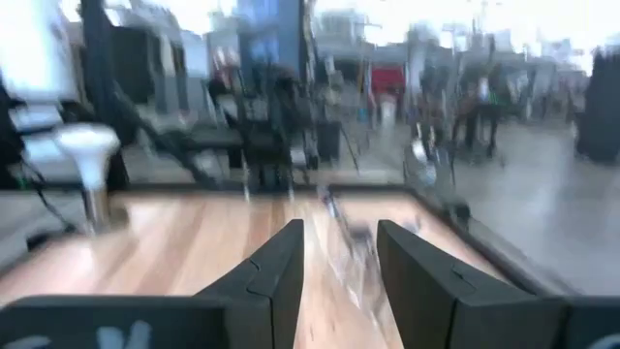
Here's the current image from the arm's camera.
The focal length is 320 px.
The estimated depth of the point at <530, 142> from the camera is 5.0 m.
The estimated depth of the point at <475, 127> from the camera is 4.5 m.
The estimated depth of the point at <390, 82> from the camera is 4.3 m.
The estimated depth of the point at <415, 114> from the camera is 4.4 m.
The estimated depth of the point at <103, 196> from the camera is 0.6 m.
